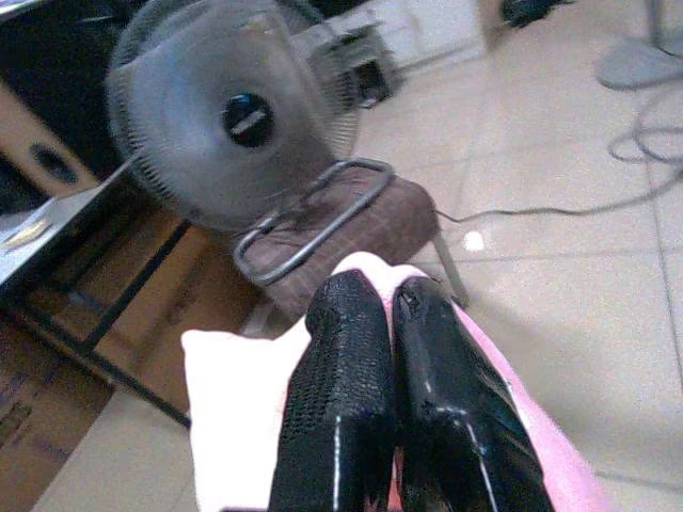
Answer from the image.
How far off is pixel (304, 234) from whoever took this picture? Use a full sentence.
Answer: From where the picture was taken, pixel (304, 234) is about 953 mm away.
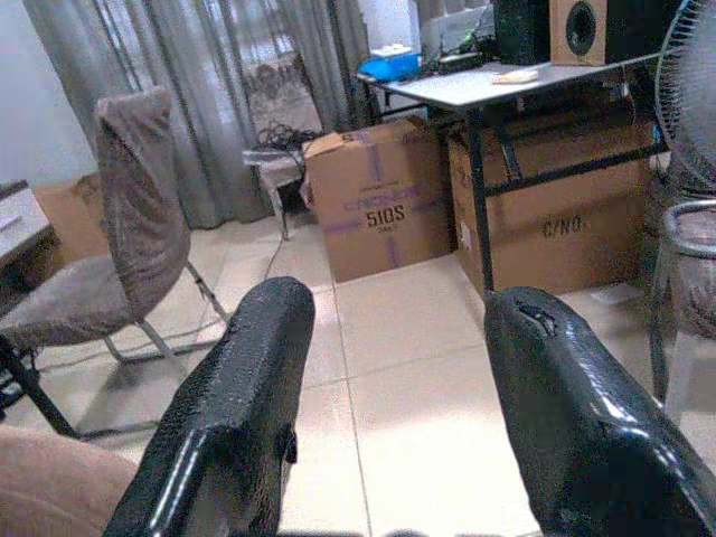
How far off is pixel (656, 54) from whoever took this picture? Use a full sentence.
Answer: From where the picture was taken, pixel (656, 54) is about 922 mm away.
